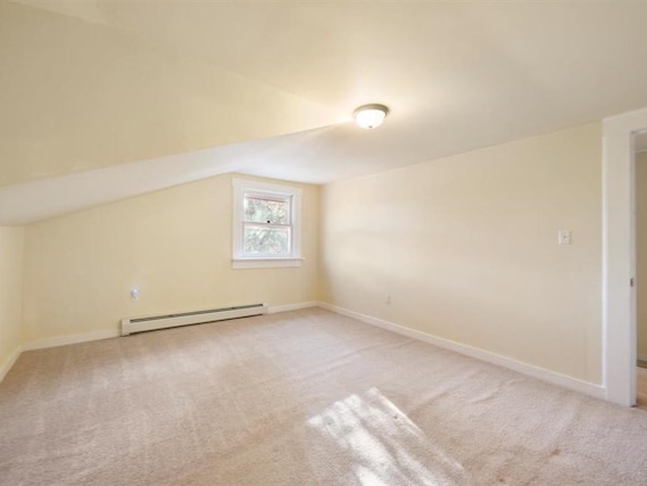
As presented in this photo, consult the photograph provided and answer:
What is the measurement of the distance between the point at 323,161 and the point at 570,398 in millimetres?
2993

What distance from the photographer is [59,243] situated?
9.14 feet

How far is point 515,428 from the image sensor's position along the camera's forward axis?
70.8 inches

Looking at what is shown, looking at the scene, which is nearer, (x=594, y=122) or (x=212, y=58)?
(x=212, y=58)

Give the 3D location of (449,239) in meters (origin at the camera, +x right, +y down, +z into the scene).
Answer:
(1.34, -0.03, 3.14)

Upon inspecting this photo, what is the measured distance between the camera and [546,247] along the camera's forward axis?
2504mm

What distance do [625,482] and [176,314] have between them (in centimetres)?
386

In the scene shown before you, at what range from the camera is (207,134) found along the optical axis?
1.62 metres

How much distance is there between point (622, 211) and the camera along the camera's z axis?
2.14 metres

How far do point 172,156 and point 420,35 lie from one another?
1401 millimetres

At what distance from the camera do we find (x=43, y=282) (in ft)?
8.93

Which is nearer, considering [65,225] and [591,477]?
[591,477]

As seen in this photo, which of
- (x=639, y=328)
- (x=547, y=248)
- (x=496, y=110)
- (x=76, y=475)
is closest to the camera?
(x=76, y=475)

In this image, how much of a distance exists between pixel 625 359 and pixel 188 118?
10.8 ft

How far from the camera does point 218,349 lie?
283cm

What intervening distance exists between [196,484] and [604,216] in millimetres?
3102

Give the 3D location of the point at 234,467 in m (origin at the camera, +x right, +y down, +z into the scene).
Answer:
(-0.44, 1.11, 1.38)

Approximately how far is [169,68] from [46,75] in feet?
1.72

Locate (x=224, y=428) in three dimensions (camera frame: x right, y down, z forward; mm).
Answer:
(-595, 1105, 1663)

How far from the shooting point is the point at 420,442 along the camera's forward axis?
1636 mm

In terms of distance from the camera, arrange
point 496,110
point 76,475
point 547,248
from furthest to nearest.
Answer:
1. point 547,248
2. point 496,110
3. point 76,475

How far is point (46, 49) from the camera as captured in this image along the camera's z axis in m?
1.16

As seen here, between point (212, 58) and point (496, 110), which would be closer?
point (212, 58)
